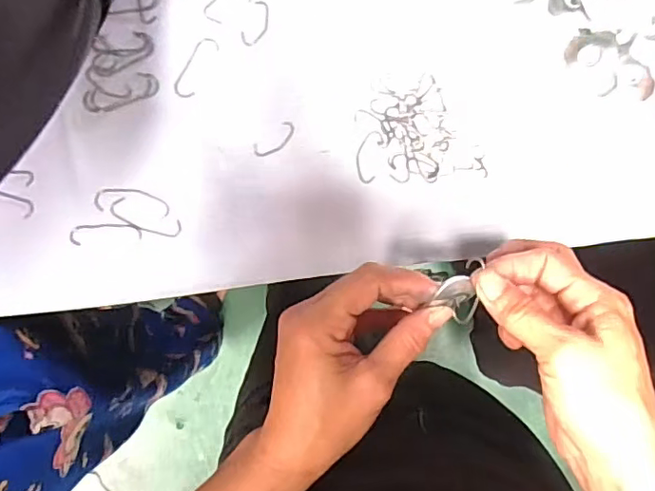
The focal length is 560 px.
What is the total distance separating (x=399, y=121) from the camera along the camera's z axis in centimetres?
39.9

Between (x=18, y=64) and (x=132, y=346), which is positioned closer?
(x=18, y=64)

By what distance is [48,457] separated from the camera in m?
0.400

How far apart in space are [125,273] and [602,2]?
37.8 centimetres

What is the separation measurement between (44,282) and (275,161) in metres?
0.181

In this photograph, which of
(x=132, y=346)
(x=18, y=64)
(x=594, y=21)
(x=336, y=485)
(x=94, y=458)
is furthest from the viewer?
(x=132, y=346)

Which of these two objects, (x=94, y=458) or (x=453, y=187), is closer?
(x=453, y=187)

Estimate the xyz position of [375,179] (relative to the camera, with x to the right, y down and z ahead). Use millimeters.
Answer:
(35, -47, 400)

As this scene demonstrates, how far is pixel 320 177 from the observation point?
402mm

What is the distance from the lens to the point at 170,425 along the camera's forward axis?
123.0 centimetres

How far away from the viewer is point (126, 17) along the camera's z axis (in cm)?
40.5

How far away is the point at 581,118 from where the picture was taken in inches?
15.41

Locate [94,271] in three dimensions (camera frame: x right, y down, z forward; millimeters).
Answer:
(-161, 19, 401)

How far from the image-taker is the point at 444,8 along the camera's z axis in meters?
0.396

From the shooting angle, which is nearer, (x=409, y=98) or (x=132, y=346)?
(x=409, y=98)

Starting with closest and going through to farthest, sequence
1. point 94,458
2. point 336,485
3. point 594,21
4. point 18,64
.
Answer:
point 18,64 → point 336,485 → point 594,21 → point 94,458

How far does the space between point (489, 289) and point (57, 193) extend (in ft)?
1.001

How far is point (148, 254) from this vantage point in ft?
1.313

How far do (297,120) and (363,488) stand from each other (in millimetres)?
251

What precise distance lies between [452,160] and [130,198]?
0.228 meters

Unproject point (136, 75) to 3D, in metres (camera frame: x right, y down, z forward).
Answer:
(-0.130, -0.116, 0.404)

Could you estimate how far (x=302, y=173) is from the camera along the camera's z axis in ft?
1.320
